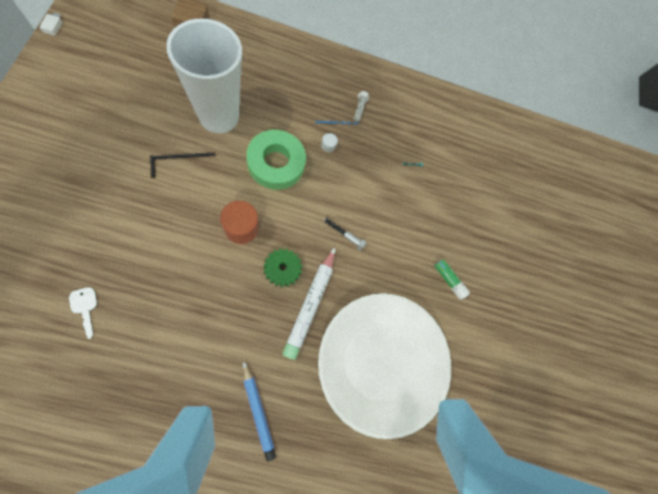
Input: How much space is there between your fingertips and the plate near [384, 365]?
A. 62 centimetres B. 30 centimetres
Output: B.
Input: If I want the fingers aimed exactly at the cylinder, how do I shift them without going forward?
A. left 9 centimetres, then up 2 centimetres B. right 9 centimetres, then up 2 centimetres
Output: A.
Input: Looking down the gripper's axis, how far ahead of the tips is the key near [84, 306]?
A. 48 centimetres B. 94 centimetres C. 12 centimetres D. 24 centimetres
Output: D.
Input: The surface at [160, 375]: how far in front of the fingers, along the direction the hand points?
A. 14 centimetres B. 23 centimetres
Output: B.
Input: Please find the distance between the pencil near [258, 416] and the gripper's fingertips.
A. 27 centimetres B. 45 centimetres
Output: A.
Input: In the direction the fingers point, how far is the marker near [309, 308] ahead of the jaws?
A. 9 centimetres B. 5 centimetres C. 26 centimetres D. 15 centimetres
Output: C.
